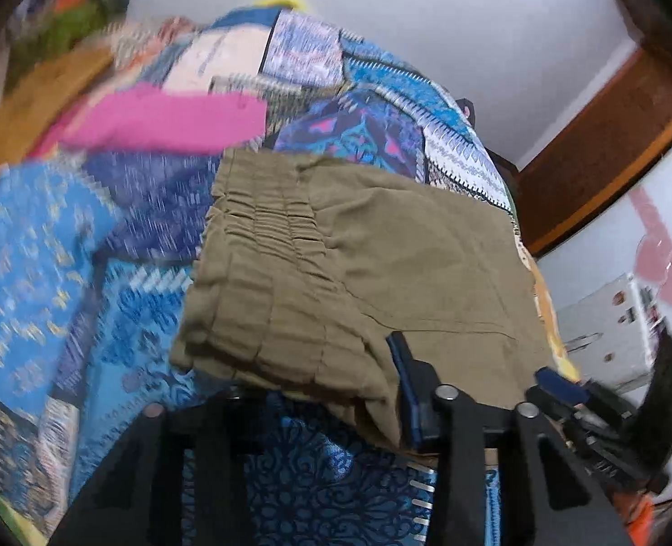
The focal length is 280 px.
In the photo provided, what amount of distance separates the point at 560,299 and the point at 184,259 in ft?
4.927

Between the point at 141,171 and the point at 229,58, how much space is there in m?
0.352

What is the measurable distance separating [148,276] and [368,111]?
0.314 meters

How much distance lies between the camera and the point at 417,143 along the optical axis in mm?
347

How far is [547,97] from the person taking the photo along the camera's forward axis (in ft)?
4.153

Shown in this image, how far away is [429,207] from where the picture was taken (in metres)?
0.230

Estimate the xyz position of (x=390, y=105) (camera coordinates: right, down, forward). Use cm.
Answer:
(7.7, -23.8, 33.9)

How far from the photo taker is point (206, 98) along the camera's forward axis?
0.949 ft

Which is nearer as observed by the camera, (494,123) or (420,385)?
(420,385)

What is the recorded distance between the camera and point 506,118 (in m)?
1.518

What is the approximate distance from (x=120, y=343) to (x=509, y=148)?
8.201 ft

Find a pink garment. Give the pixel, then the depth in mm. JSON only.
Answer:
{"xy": [157, 118], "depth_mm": 231}

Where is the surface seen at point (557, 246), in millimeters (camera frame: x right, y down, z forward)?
(1134, -132, 1089)

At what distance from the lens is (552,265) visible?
1.111m

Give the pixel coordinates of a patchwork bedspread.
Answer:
(44,259)

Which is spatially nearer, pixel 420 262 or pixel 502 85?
pixel 420 262

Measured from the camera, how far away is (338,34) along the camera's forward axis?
0.518 metres

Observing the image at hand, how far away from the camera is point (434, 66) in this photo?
4.000ft

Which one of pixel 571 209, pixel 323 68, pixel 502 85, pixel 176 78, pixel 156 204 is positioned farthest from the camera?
pixel 571 209
